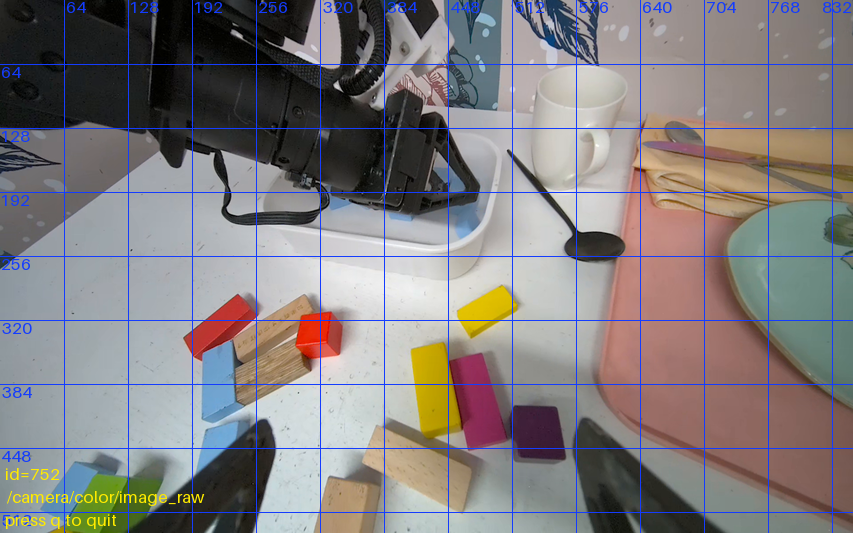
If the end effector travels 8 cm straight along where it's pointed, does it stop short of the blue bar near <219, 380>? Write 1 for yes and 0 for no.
1

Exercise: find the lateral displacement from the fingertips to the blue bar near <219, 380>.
left by 18.2 cm

